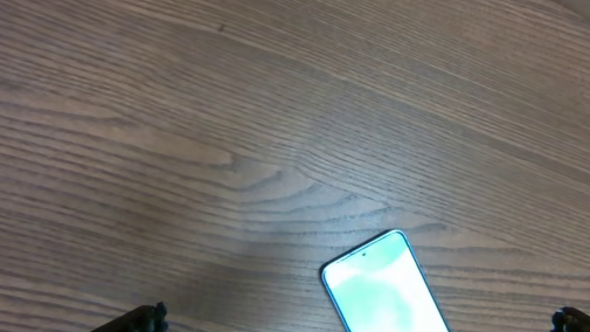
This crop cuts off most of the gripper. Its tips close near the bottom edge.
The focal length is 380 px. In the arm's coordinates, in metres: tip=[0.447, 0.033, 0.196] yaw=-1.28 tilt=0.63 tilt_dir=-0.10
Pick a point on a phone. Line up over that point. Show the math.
Phone: pixel (375, 283)
Where the gripper would land: (274, 269)
Offset right in the picture: about 0.078 m
Offset up in the picture: about -0.012 m
Picture right, in the arm's axes = (cos(yaw), sin(yaw)) = (cos(-1.28), sin(-1.28)) = (0.287, -0.958)
Picture up, in the arm's axes = (-sin(yaw), cos(yaw)) = (0.958, 0.287)
Move = offset right * picture right + offset up * picture up = 0.078 * (0.287, -0.958) + (-0.012) * (0.958, 0.287) = (0.011, -0.078) m
New position = tip + move = (0.447, 0.033) + (0.011, -0.078) = (0.458, -0.045) m
Distance to move = sqrt(0.011^2 + (-0.078)^2) = 0.079 m
Lined up already (within 0.02 m)? 0.079 >= 0.02, so no
